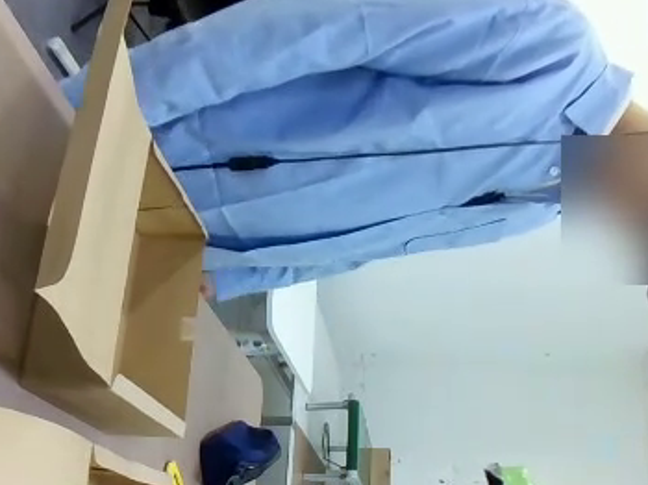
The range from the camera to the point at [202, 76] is 76.4 centimeters.
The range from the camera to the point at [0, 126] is 50.4 centimeters.
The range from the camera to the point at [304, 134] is 83.7 centimeters.
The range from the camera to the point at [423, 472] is 344.8 centimeters.
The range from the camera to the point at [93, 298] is 42.1 centimeters.
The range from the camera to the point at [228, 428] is 102.1 centimeters.
